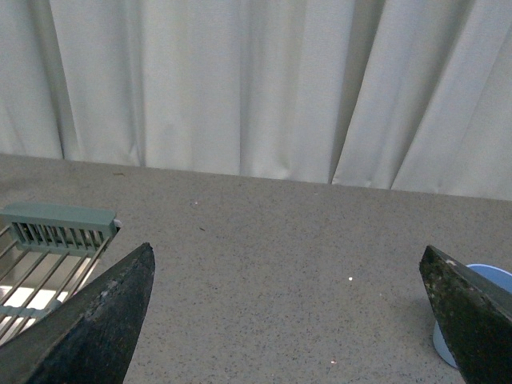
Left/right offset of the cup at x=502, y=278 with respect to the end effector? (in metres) right 0.257
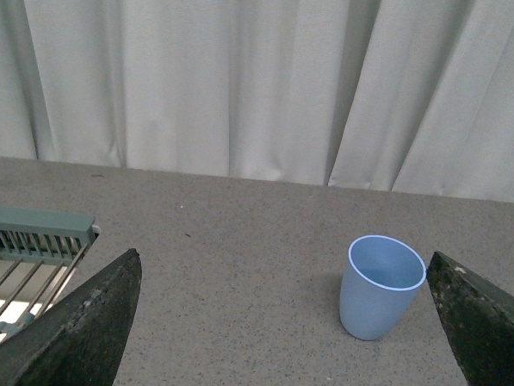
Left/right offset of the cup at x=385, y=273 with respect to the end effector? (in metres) right 0.149
